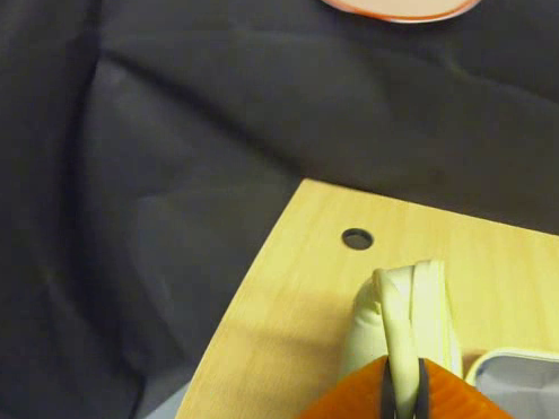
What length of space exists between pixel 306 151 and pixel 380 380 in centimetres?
55.4

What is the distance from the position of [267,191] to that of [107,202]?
355 millimetres

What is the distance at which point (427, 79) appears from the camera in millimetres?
443

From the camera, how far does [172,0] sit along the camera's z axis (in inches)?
19.19

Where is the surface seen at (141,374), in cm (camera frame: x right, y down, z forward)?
(-50.5, 58.5, 102.7)

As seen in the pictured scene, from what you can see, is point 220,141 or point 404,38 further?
point 220,141

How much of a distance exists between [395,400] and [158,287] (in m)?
0.859

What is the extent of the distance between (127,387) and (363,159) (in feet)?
3.589

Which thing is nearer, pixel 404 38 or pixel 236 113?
pixel 404 38

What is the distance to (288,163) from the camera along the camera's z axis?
677 millimetres

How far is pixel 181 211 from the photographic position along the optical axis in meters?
0.768

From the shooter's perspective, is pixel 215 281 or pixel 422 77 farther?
pixel 215 281

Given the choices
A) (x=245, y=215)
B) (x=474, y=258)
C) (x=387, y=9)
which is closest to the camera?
(x=387, y=9)

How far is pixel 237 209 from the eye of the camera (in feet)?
2.566

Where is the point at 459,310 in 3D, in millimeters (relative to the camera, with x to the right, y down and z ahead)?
(260, 176, 474)

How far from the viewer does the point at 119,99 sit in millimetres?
619

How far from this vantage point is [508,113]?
0.419 meters

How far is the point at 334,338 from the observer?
0.449 metres

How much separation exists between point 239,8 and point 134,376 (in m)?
1.158

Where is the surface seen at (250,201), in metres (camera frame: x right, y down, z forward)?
(-0.064, -0.019, 0.775)

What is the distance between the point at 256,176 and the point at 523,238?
560mm

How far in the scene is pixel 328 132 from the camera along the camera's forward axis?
58.8 cm

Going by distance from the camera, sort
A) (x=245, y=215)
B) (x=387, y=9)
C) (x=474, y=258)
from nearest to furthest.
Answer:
1. (x=387, y=9)
2. (x=474, y=258)
3. (x=245, y=215)
